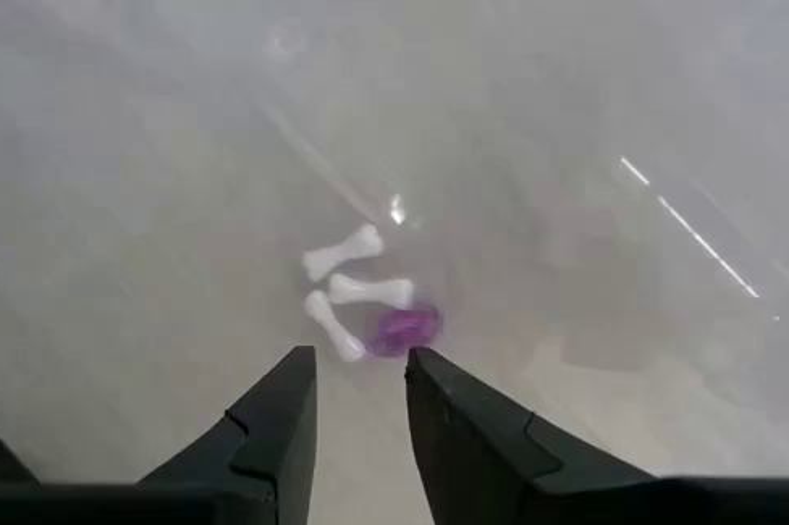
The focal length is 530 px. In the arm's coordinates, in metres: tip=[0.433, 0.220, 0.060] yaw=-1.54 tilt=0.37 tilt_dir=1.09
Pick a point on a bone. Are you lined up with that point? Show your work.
Bone: pixel (364, 244)
Going straight down, the gripper lands at: (414, 317)
Gap right in the image ≈ -0.015 m
Gap up in the image ≈ 0.021 m
Image right, in the arm's axes = (cos(yaw), sin(yaw)) = (cos(-1.54), sin(-1.54)) = (0.031, -1.000)
Image up, in the arm's axes = (-sin(yaw), cos(yaw)) = (1.000, 0.031)
Move = gap right × image right + gap up × image up = -0.015 × (0.031, -1.000) + 0.021 × (1.000, 0.031) = (0.021, 0.016) m
Target = tip + move = (0.433, 0.220) + (0.021, 0.016) = (0.454, 0.236) m
Distance to move = √(0.021² + 0.016²) = 0.026 m
Lined up (within 0.02 m)? 0.026 ≥ 0.02, so no
